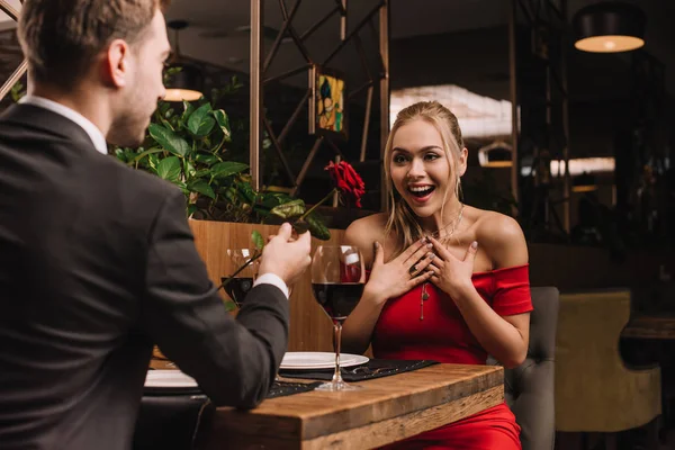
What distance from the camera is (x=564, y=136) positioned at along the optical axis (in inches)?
259

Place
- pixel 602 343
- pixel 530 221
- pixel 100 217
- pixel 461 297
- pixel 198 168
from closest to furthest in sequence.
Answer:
pixel 100 217
pixel 461 297
pixel 198 168
pixel 602 343
pixel 530 221

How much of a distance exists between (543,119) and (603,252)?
1135 millimetres

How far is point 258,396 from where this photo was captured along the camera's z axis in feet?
3.57

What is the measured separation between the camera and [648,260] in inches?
292

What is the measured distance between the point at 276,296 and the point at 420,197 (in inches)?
44.7

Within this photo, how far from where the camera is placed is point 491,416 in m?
1.96

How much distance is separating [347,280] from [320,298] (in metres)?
0.06

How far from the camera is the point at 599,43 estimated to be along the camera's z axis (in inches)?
234

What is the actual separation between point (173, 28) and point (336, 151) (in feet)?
2.89

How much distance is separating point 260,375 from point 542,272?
4.29 metres

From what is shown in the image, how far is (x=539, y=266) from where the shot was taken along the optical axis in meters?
5.06

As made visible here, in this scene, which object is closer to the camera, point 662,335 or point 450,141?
point 450,141

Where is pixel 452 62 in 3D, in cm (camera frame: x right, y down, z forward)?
(93, -131, 657)

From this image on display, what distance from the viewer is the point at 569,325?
352cm

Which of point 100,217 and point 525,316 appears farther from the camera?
point 525,316

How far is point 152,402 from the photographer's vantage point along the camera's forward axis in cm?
117

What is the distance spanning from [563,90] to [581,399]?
3630 mm

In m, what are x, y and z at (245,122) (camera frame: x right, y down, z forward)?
(-0.33, -0.38, 2.97)

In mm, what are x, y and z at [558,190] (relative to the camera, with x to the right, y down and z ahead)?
(1764, -274, 6500)

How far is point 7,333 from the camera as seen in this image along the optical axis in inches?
37.0

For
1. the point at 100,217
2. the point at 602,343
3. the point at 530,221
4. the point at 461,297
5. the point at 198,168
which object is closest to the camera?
the point at 100,217

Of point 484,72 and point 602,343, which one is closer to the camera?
point 602,343
